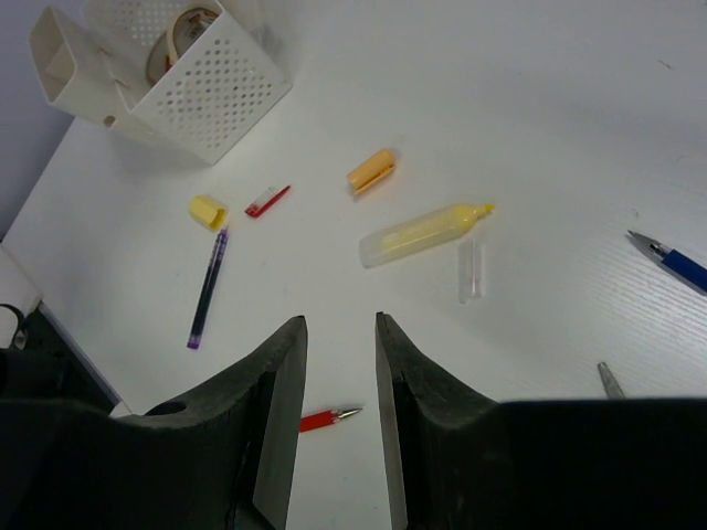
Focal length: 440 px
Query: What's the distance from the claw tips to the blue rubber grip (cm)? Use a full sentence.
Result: Measured at the fingertips, my distance to the blue rubber grip is 21.9 centimetres.
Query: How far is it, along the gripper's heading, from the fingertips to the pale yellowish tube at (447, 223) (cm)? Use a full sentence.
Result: The approach-axis offset between the TCP and the pale yellowish tube at (447, 223) is 14.6 centimetres.
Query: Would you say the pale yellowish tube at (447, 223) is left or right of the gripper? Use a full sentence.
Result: Relative to the end effector, the pale yellowish tube at (447, 223) falls on the right.
